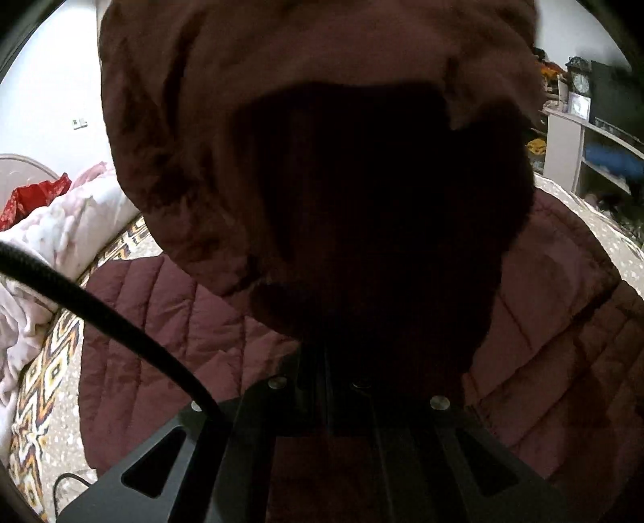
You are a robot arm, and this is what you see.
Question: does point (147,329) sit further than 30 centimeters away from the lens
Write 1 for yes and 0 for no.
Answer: 0

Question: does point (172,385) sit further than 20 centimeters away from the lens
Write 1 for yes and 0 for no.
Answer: 0

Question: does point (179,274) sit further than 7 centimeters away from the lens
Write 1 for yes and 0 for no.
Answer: 1

